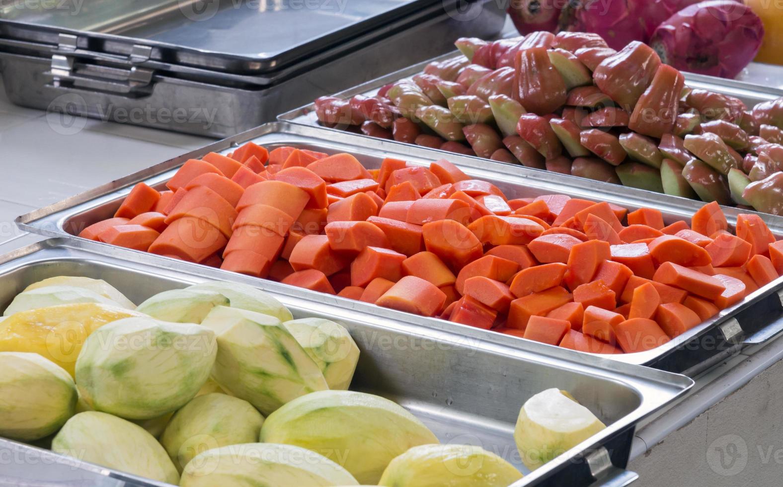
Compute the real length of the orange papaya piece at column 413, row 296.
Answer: I'd put the orange papaya piece at column 413, row 296 at 5.5 cm.
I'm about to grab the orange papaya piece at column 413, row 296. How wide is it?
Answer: About 3.0 cm across.
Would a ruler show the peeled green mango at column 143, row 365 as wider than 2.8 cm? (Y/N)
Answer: Y
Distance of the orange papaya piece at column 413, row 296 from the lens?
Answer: The orange papaya piece at column 413, row 296 sits about 114.6 cm away.
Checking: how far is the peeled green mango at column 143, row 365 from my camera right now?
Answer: It's roughly 92.1 cm from the lens.
